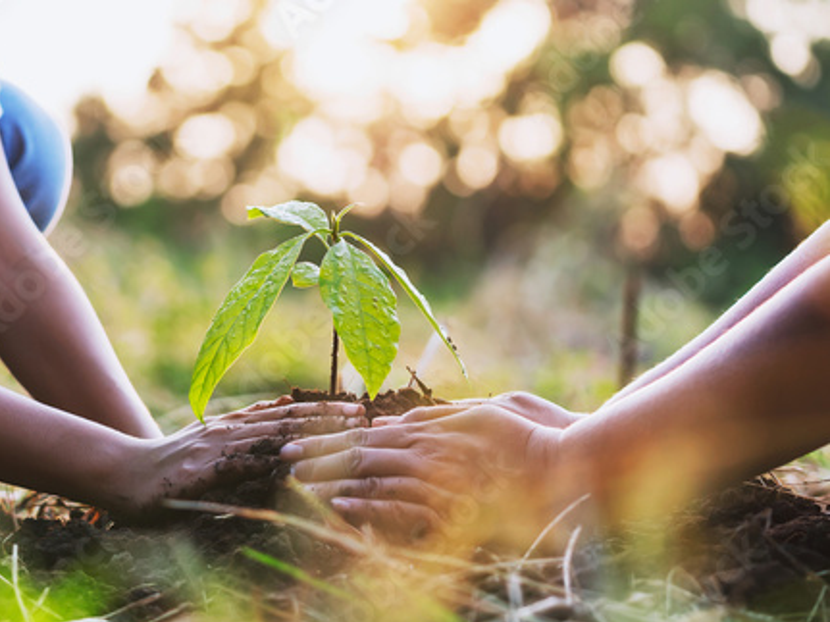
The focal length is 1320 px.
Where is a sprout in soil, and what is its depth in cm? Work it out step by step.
Position in the image: (337, 291)
Endpoints: (208, 328), (409, 280)
Apparent span = sqrt((409 - 208)^2 + (328 - 280)^2) = 207 px
True span: about 13.8 cm
Distance = focal length * true span / apparent span = 1320 * 13.8 / 207 = 88.0 cm
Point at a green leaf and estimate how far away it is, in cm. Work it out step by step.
Position in the image: (241, 318)
Endpoints: (191, 407), (303, 233)
Apparent span = sqrt((303 - 191)^2 + (407 - 233)^2) = 207 px
True span: about 13.7 cm
Distance = focal length * true span / apparent span = 1320 * 13.7 / 207 = 87.4 cm
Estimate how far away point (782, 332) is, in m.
0.78
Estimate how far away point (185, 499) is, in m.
0.88
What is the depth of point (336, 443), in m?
0.89
